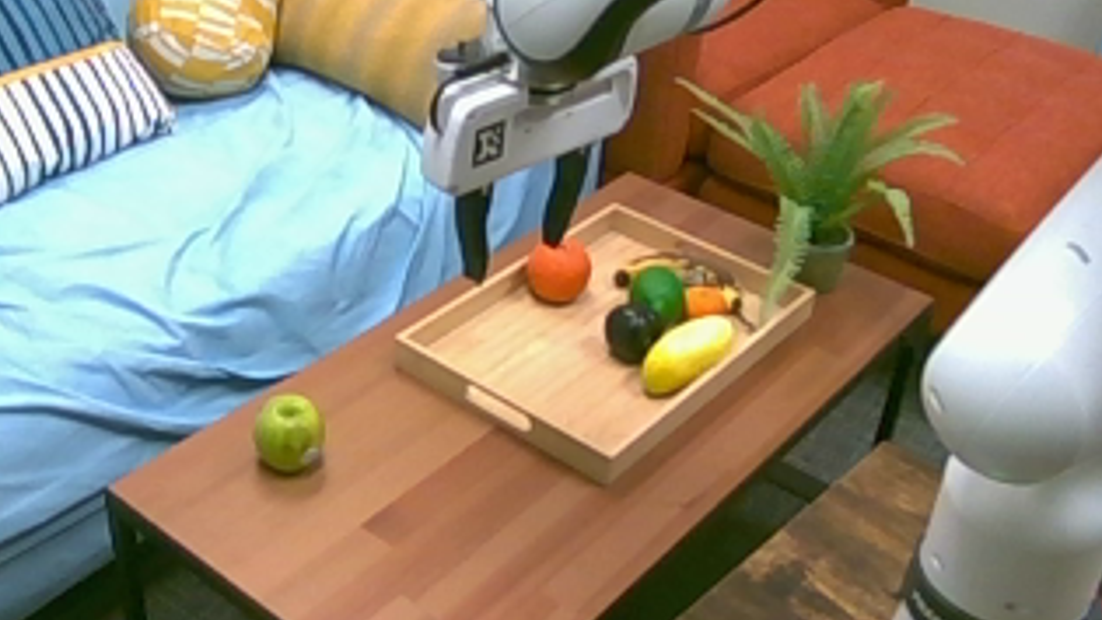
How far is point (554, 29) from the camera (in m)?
0.853
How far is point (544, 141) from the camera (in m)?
1.066
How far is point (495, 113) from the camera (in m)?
1.014
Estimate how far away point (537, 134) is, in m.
1.057
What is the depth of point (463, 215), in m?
1.084
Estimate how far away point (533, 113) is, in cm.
104.6
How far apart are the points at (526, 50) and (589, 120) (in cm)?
22.9
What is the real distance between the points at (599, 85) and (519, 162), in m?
0.093
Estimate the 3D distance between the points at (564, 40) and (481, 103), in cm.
15.2
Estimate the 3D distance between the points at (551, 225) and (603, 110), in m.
0.111
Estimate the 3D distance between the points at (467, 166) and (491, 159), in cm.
2.5
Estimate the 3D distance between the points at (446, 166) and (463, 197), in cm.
6.5
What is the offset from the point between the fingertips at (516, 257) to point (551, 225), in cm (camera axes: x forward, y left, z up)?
1.3, -3.0, 2.7
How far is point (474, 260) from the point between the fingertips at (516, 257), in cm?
5.4
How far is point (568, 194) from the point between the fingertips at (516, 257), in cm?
6.7
